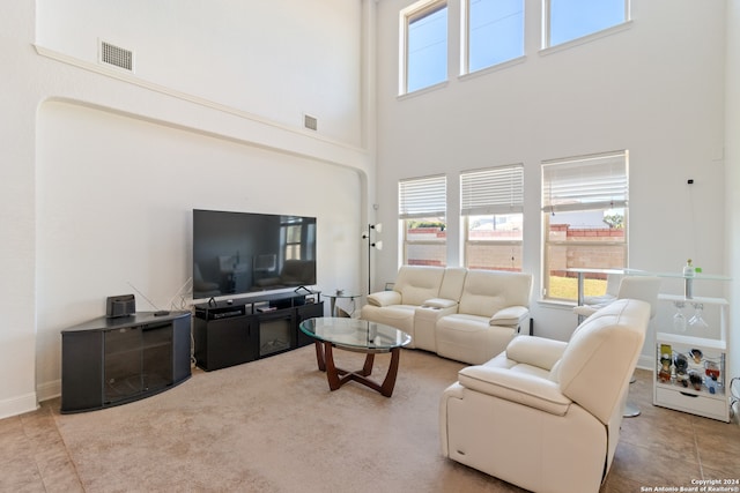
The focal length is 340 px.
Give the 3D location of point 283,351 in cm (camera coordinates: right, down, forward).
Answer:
(-105, 128, 409)

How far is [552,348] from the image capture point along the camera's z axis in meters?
2.46

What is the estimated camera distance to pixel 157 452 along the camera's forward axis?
2.13 m

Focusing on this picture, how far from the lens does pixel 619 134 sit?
3717 millimetres

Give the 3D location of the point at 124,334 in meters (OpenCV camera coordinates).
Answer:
(-2.07, 0.74, 2.83)

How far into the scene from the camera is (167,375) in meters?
3.06

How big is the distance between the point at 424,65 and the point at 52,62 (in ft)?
15.4

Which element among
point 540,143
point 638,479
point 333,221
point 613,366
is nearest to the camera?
point 613,366

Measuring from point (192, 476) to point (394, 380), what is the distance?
5.14ft

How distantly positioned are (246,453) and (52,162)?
2978 millimetres

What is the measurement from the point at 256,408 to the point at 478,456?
5.70 ft

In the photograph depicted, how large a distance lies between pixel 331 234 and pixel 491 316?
2.70m

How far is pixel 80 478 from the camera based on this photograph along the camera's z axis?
6.18 feet

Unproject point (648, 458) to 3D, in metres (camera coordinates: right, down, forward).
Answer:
(1.73, 1.32, 2.09)

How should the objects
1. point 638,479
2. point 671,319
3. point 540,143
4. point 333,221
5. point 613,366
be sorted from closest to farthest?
point 613,366 < point 638,479 < point 671,319 < point 540,143 < point 333,221

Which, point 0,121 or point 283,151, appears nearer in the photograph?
point 0,121

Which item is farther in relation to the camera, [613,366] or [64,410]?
[64,410]

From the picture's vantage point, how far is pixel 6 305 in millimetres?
2578

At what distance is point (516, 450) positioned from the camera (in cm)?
175

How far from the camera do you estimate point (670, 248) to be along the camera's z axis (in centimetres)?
346

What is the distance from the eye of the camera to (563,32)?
4.19 metres

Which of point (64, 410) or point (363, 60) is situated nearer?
point (64, 410)

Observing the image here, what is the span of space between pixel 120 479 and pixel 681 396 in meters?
3.94
